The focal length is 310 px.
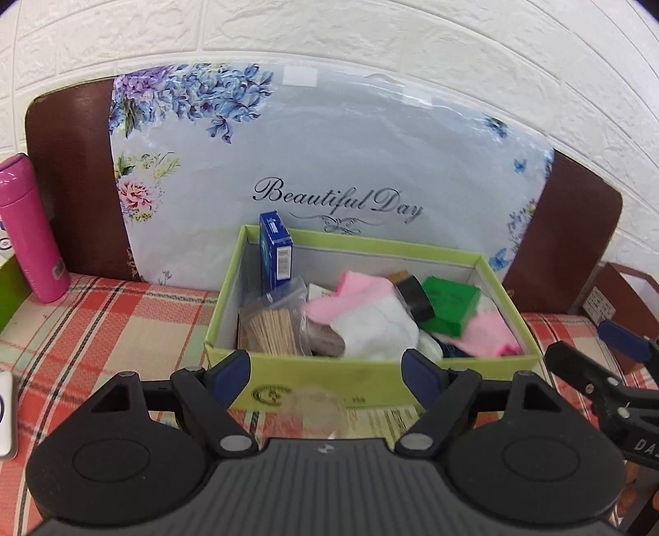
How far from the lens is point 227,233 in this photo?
315mm

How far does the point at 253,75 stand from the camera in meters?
0.221

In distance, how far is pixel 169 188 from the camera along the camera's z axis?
0.905ft

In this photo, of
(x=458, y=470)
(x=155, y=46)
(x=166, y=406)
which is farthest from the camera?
(x=155, y=46)

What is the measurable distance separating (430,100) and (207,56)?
217 millimetres

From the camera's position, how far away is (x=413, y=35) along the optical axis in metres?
0.215

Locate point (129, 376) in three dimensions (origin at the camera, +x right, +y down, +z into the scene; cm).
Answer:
(-6.5, 3.2, 8.3)

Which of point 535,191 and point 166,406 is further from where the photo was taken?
point 535,191

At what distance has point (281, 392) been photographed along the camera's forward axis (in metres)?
0.221

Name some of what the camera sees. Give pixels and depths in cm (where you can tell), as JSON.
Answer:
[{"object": "pink bottle", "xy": [30, 230]}, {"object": "light green box", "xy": [370, 379], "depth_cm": 21.1}, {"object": "green packet", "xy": [449, 306], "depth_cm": 26.9}, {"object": "upright blue box", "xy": [276, 256], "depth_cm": 26.4}, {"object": "black tape roll", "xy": [416, 298], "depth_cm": 25.5}, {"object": "brown box", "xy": [617, 297]}]

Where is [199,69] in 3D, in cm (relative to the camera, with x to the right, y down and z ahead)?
(-11.5, -19.1, 21.4)

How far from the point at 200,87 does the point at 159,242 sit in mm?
180

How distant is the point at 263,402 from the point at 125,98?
1.033ft

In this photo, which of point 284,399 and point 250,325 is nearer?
point 284,399

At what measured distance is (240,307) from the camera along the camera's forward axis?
282 mm

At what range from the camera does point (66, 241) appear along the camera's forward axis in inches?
12.09

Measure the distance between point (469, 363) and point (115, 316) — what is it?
0.364 m

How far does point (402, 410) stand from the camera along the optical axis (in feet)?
0.795
